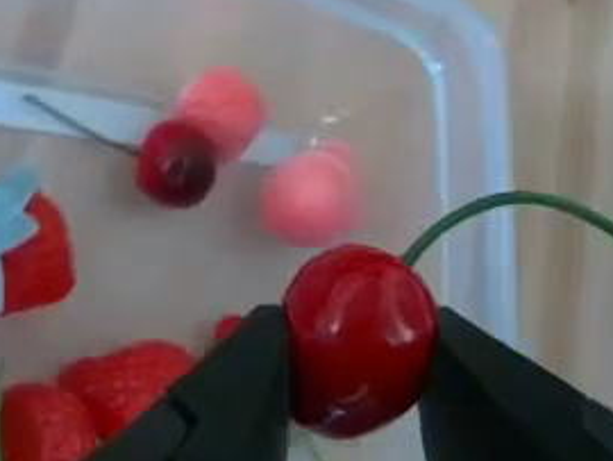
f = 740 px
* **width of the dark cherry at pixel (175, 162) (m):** 0.022
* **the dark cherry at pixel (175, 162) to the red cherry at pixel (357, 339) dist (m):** 0.112
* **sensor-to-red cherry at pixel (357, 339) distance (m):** 0.096
